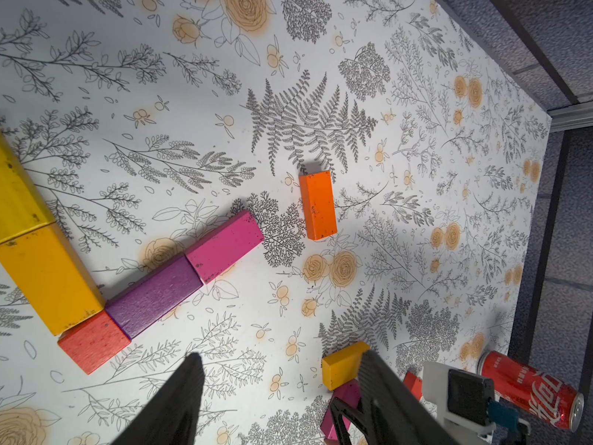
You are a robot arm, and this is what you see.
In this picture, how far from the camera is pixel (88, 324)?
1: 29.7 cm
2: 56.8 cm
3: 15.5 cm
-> 3
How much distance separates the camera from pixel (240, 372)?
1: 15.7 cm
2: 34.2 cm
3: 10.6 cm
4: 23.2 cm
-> 4
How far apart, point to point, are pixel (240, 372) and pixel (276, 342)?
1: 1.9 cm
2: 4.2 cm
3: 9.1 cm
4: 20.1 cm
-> 2
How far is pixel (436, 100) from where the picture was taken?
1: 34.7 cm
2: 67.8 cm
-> 1
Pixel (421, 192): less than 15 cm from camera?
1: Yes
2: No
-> 2
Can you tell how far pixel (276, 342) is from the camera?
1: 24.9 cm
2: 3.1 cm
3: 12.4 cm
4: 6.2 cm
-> 1
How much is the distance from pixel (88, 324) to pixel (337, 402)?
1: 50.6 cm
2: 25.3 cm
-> 2
